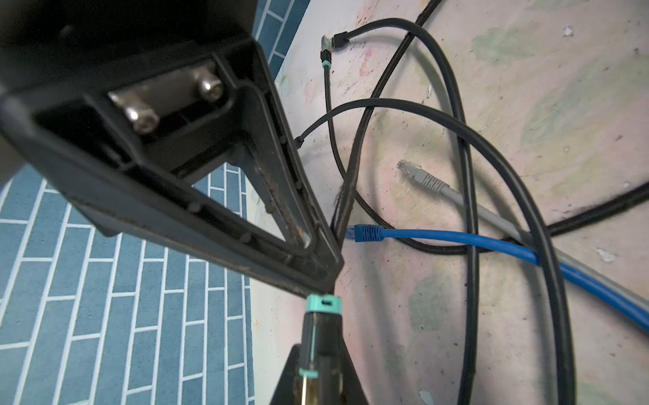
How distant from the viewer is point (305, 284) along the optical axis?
0.232 ft

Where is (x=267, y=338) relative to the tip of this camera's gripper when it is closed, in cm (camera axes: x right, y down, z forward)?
(-9.0, 15.4, 33.1)

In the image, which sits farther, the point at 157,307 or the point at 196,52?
the point at 157,307

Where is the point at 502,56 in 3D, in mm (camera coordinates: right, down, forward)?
(123, -102, 150)

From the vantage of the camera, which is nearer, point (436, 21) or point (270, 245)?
point (270, 245)

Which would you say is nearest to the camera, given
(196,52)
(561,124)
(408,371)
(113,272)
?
(196,52)

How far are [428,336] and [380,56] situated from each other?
0.257 meters

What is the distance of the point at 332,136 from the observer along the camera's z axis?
0.954 ft

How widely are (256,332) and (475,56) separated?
508mm

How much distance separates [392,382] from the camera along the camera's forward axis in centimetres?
19.8

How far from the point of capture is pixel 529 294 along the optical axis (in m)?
0.129

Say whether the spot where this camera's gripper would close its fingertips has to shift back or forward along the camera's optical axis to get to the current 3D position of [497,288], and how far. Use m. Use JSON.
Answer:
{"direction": "forward", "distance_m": 0.047}

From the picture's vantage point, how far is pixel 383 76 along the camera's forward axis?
223mm

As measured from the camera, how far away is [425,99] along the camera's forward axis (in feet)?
0.639

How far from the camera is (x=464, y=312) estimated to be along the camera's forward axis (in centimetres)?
15.5

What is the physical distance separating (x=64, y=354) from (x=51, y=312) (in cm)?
6.9

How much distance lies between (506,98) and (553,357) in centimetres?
14.3

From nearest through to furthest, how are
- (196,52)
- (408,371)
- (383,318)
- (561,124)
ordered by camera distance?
1. (196,52)
2. (561,124)
3. (408,371)
4. (383,318)

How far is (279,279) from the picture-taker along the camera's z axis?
7.0 centimetres

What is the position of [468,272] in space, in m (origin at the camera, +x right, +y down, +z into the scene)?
(0.100, 0.032, 0.148)

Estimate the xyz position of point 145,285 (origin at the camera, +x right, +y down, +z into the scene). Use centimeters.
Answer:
(-34.0, 11.9, 45.4)

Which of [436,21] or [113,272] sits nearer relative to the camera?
[436,21]

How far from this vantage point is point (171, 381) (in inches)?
16.60

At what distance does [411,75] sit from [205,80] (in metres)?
0.208

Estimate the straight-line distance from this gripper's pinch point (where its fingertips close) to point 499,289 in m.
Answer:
0.124

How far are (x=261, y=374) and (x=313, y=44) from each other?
561mm

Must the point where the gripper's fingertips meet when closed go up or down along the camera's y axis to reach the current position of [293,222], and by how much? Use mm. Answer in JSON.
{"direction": "up", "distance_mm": 50}
